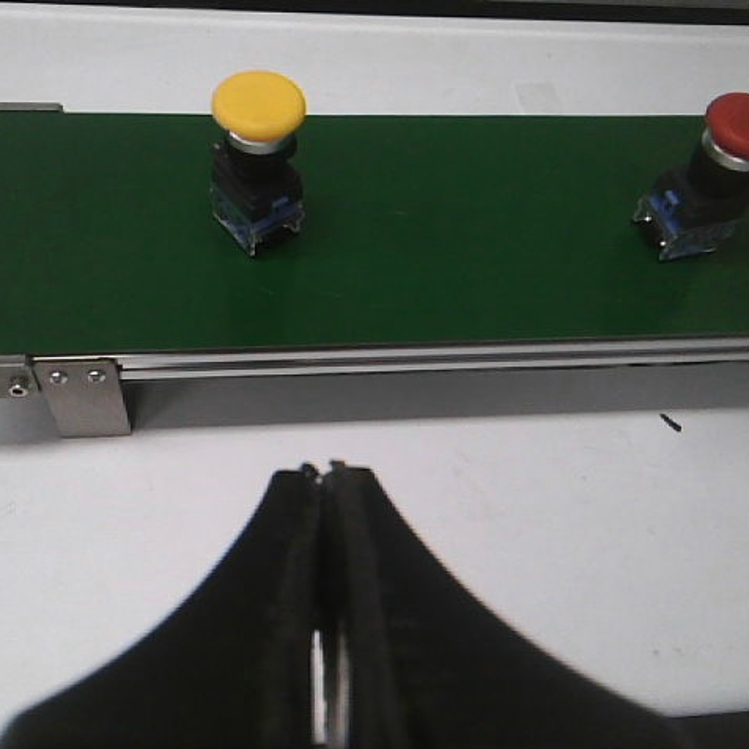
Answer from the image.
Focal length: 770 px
> Is the breadth of the outer yellow button at (258, 106) smaller than 0.06m?
yes
> How far back from the lens is the outer yellow button at (258, 106)? No need to be exact. Reply in plain English.
Maybe 0.31m.
